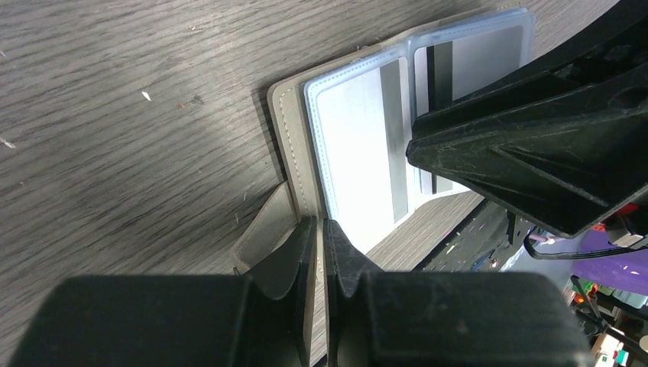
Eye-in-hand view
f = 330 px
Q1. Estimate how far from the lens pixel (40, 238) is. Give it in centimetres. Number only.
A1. 9.2

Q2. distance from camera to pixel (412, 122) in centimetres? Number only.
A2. 16.5

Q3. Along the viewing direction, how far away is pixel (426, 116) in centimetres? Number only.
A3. 16.2

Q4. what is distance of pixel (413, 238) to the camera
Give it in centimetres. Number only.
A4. 22.2

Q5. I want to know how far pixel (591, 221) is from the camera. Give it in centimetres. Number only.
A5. 13.3

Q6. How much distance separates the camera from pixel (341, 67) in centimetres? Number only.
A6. 13.0

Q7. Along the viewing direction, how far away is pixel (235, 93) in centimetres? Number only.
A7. 11.4

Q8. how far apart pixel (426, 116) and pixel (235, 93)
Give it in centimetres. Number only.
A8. 9.5

